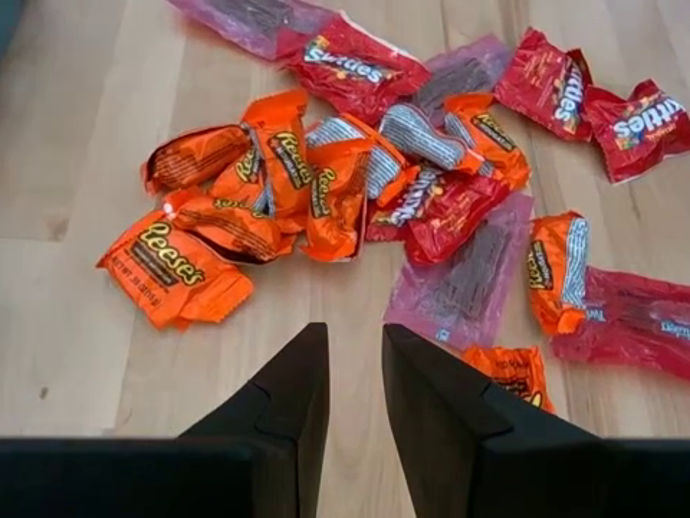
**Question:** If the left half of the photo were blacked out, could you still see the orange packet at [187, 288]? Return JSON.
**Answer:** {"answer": "no"}

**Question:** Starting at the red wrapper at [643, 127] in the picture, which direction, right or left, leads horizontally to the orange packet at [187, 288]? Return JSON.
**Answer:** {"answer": "left"}

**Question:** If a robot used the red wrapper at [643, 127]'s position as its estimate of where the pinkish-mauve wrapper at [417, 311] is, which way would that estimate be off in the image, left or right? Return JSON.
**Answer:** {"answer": "right"}

